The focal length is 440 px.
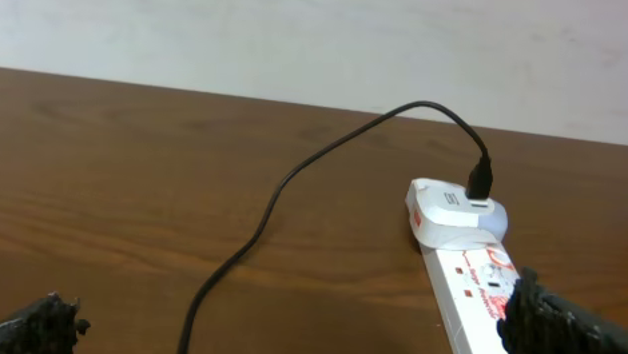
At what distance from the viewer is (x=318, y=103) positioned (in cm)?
61.2

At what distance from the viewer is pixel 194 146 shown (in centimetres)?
48.1

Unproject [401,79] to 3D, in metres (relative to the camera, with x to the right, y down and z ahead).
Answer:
(0.116, -0.131, 0.595)

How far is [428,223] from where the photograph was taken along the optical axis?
0.344 meters

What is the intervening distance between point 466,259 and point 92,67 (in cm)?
53.8

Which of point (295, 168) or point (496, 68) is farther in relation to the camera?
point (496, 68)

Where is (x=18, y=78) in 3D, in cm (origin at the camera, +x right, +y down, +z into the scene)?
(-41.7, -14.0, 57.3)

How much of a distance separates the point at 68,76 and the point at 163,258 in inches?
16.16

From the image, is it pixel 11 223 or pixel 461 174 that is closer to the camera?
pixel 11 223

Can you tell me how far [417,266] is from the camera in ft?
1.198

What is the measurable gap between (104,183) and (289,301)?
219 mm

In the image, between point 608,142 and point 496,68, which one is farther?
point 608,142

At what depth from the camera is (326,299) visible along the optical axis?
0.321 meters

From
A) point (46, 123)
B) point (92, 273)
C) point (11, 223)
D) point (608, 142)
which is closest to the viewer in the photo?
point (92, 273)

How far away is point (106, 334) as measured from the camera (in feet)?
0.878

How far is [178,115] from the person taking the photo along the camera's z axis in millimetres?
540

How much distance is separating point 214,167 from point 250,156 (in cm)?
4.6

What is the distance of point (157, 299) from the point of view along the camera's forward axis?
297 mm

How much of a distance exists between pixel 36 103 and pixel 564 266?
1.992 feet

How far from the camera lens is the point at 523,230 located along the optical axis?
431 mm

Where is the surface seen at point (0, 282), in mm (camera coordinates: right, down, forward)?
(-222, 75, 287)

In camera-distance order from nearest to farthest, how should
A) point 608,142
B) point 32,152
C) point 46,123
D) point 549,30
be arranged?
point 32,152
point 46,123
point 549,30
point 608,142

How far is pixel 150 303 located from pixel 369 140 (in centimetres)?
33.9
